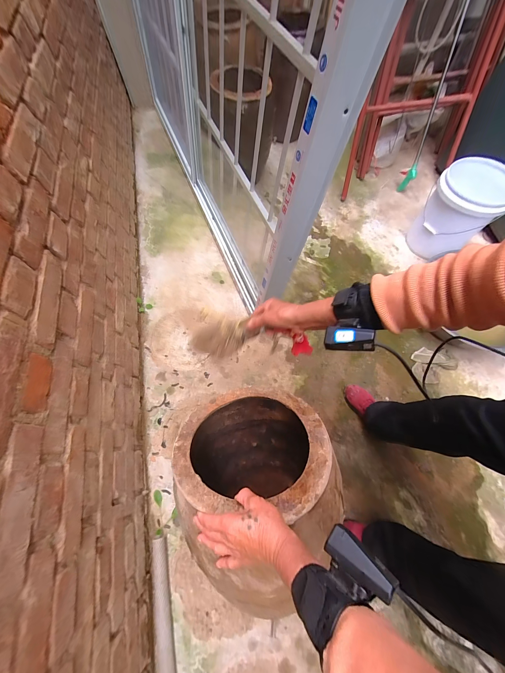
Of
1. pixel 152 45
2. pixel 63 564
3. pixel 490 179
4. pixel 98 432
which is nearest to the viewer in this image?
pixel 63 564

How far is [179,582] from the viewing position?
71.4cm

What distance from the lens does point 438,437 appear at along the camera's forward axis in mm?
610

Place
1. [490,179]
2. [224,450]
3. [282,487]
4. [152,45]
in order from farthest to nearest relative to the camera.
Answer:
[152,45], [490,179], [282,487], [224,450]

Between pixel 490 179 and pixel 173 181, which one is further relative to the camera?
pixel 173 181

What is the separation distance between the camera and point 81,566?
46.8cm

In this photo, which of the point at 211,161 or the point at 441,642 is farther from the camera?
the point at 211,161

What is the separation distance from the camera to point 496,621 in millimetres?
406

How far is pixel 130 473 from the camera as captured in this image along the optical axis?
713mm

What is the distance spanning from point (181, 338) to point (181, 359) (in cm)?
8.6

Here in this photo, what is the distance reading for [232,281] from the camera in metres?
1.16

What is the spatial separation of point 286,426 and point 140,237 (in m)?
1.09

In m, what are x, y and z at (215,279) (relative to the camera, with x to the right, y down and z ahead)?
(-0.173, -0.273, 1.161)

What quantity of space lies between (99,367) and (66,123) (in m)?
0.72

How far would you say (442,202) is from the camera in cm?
106.7

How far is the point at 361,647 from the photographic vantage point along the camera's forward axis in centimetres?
20.2

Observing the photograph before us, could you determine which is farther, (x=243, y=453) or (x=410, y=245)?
(x=410, y=245)

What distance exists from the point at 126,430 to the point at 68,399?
25.8cm

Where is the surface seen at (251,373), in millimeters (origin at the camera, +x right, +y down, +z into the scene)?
(-5, 152, 995)

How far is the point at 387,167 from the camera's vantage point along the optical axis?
5.048 ft

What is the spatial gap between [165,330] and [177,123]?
3.913 ft

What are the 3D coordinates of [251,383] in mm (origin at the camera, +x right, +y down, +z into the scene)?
(-5, 189, 980)

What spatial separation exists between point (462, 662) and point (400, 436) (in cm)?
70.9
